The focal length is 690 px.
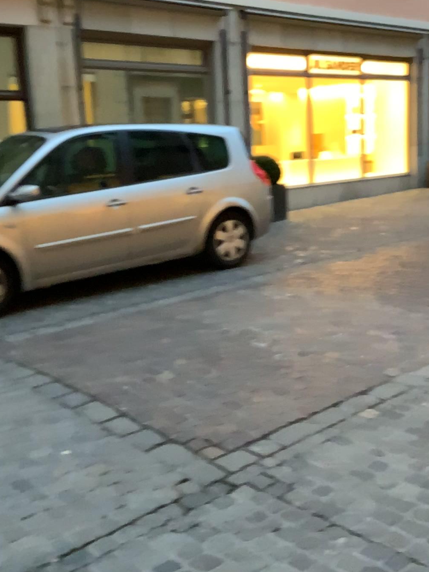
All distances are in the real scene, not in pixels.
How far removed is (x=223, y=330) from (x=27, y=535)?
2.53 metres

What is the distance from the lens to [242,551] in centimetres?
235

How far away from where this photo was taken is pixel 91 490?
9.37ft

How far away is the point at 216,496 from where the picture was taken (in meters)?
2.75

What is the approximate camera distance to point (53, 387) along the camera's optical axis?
404 centimetres

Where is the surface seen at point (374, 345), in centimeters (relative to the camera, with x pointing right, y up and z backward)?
(104, -39, -445)

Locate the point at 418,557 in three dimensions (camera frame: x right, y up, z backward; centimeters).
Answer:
(66, -88, -222)

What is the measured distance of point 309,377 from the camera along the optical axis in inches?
157

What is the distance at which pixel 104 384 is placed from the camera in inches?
159

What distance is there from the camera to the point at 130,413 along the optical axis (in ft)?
11.9

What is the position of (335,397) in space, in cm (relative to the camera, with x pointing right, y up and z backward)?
(65, -60, -369)

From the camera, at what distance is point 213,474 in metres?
2.94

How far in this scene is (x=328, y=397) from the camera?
370 centimetres
